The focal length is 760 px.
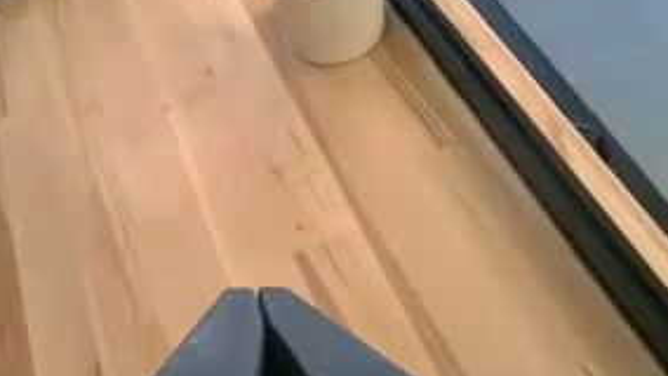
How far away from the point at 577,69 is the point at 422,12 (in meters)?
1.158

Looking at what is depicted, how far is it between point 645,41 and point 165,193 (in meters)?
1.363

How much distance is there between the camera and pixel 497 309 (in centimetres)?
43.4

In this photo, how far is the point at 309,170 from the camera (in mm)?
507

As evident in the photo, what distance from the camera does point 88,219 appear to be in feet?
1.687

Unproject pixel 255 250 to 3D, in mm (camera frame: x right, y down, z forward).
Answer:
(-51, 39, 480)

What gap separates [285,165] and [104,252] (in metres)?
0.135

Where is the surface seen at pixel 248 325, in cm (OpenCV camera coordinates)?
(-1.0, 1.6, 8.9)

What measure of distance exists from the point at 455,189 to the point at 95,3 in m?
0.366

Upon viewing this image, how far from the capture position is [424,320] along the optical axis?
436mm

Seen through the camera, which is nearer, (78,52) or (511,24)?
(78,52)

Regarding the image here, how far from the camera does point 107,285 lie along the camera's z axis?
1.580 ft

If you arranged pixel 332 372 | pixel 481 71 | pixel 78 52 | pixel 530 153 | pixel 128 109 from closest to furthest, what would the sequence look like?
pixel 332 372 < pixel 530 153 < pixel 481 71 < pixel 128 109 < pixel 78 52

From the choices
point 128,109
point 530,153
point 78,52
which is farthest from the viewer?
point 78,52

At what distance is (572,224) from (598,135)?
1.563 ft

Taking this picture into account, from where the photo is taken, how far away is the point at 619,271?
425 millimetres

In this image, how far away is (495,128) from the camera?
0.491m

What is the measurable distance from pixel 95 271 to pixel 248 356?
43.8 cm

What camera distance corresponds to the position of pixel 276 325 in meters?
0.090

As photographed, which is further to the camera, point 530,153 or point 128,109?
point 128,109

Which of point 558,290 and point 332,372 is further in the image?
point 558,290

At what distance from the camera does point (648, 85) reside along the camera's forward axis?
5.165 ft

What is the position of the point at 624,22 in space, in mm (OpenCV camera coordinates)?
(578, -337, 1670)
